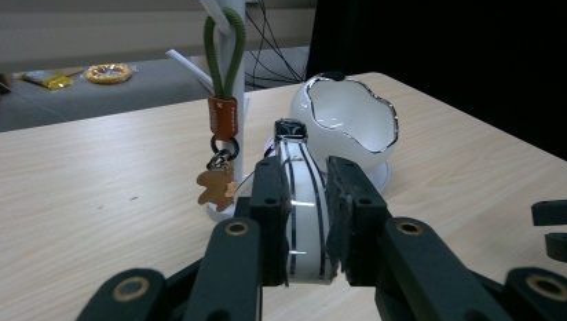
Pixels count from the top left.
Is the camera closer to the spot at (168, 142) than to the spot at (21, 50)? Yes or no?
yes

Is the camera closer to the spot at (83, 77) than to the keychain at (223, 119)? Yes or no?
no

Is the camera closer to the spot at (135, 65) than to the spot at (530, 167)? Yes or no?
no

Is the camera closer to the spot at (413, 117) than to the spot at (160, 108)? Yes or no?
no

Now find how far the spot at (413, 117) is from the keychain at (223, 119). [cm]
46.1

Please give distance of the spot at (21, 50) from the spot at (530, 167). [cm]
169.5

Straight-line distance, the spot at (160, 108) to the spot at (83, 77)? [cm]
196.0

